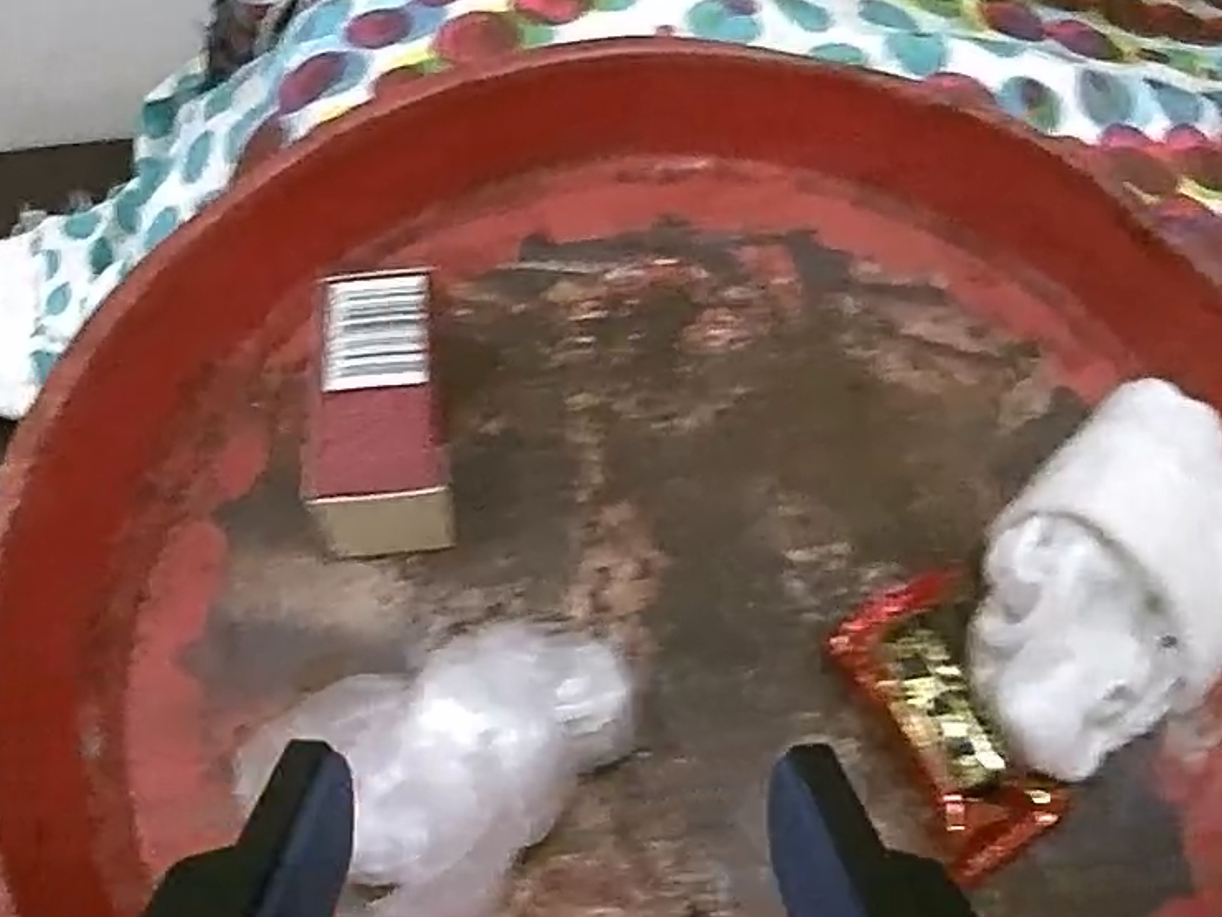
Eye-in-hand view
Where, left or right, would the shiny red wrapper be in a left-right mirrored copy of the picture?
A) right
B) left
B) left
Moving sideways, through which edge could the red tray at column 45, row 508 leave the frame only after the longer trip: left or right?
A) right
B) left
A) right
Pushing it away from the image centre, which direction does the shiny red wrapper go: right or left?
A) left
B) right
B) right
